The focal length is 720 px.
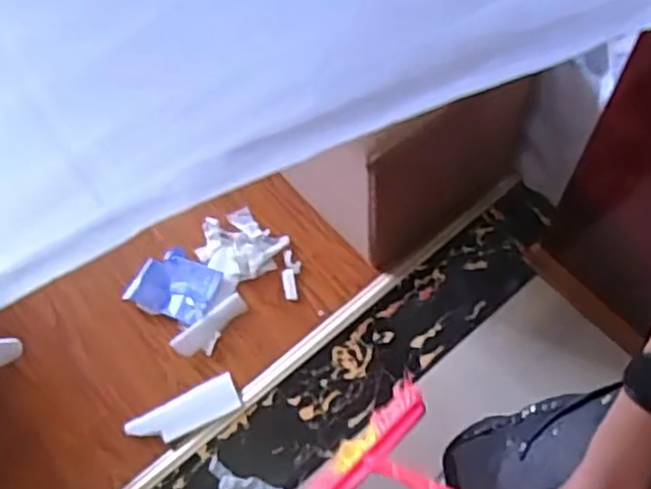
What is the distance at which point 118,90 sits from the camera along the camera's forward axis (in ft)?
1.778

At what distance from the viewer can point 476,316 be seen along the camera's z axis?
1.543 m

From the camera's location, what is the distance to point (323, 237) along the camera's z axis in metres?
1.651

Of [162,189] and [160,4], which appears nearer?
[160,4]

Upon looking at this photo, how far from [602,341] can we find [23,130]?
3.925 ft

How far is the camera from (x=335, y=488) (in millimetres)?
1214

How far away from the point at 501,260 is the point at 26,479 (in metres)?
1.108

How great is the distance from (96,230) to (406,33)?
322 millimetres

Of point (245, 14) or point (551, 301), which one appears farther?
point (551, 301)

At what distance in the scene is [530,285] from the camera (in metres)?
1.541

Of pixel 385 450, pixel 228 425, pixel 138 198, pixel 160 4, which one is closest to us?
pixel 160 4

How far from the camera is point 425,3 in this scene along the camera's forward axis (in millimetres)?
616

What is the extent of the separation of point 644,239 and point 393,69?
1.071m

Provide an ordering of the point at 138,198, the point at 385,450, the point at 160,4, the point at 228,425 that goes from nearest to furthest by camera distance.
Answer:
the point at 160,4
the point at 138,198
the point at 385,450
the point at 228,425

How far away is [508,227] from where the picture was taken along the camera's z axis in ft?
5.396

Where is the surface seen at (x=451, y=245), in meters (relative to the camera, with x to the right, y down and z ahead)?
(0.288, 0.001, 1.634)

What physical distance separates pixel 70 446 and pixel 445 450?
77.5 centimetres

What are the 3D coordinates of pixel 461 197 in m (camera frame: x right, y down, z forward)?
(0.309, -0.106, 1.622)

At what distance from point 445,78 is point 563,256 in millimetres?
952

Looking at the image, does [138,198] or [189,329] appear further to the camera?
[189,329]

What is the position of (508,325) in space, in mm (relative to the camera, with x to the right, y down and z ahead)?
(380, 168, 1483)

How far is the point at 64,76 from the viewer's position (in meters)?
0.512

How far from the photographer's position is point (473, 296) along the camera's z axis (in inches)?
61.90
